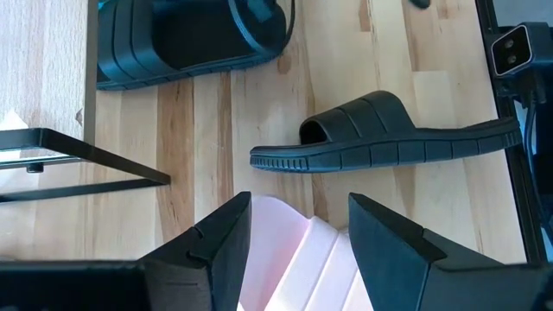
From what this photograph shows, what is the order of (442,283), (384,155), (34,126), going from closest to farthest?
(442,283)
(34,126)
(384,155)

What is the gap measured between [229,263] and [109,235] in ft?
0.94

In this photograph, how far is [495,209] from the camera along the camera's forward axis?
11.99 inches

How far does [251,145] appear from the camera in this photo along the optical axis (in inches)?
12.43

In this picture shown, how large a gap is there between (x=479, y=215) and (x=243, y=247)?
0.32 meters

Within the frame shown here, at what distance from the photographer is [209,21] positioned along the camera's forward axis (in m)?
0.32

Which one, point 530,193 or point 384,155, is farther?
point 530,193

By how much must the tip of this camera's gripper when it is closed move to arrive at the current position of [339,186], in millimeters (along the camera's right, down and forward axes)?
(57, 12, 198)

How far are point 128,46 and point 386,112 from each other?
266 mm

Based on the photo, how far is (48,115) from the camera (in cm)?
16.6

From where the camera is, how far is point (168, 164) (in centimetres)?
31.2

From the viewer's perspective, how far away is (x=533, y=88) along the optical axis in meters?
0.29

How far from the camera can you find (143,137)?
31.8 centimetres

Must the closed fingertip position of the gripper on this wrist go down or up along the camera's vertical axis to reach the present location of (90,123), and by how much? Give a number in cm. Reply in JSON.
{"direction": "up", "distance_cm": 4.2}

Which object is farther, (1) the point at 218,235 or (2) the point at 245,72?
(2) the point at 245,72

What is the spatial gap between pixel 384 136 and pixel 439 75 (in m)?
0.17

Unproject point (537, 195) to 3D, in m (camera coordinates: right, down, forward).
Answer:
(0.287, 0.042, 0.306)

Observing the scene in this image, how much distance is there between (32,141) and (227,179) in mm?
180

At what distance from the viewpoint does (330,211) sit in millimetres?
303

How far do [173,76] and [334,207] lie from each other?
0.23m

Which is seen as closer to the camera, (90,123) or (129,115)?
(90,123)

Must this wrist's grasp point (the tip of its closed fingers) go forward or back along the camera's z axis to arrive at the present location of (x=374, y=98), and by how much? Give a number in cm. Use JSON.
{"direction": "forward", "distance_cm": 13.2}

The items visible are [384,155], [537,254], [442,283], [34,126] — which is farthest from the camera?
[537,254]

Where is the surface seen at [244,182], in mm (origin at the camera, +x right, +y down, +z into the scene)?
(-38, 27, 308)

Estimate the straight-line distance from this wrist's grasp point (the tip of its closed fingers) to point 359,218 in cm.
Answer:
2.4

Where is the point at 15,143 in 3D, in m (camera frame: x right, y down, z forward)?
(-0.143, -0.008, 0.150)

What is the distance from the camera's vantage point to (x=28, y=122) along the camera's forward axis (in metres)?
0.17
